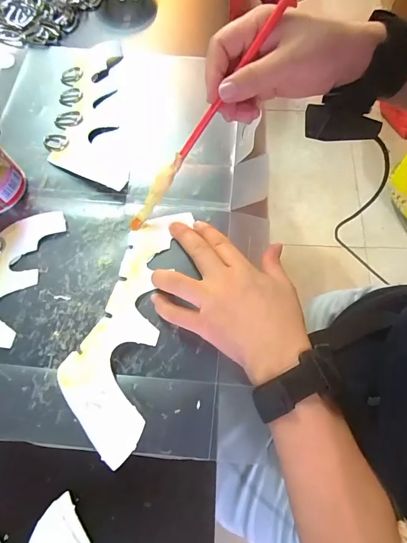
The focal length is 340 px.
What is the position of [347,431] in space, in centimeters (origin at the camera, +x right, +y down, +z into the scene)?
(10.0, 11.0, 23.0)

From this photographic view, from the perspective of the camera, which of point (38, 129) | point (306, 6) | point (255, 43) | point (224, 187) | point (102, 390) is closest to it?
point (255, 43)

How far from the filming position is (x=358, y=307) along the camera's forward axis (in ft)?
1.259

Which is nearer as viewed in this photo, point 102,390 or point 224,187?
point 102,390

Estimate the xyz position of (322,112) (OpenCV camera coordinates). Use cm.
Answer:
(10.7, -14.2, 29.3)

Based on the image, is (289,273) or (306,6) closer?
(289,273)

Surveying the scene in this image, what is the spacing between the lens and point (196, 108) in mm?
399

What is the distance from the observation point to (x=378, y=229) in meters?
1.122

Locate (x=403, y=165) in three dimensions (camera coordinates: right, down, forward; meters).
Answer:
(0.614, -0.325, 0.995)

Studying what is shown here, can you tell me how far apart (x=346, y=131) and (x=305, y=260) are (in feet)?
2.757

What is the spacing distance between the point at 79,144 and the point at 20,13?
0.227 m

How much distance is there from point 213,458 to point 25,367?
17.1 centimetres

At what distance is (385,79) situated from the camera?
0.852 feet

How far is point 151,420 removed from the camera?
0.269 meters

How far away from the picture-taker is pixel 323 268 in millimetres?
1096

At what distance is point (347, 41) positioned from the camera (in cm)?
23.4

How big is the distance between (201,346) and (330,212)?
1019 millimetres

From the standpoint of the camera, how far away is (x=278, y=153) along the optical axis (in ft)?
3.910

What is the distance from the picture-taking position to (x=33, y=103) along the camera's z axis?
0.401m

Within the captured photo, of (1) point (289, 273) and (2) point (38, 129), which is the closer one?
(2) point (38, 129)

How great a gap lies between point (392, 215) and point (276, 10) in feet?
3.487

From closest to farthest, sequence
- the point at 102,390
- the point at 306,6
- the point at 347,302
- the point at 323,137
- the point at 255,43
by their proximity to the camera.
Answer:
the point at 255,43
the point at 102,390
the point at 323,137
the point at 347,302
the point at 306,6

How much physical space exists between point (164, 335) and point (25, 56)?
0.396 metres
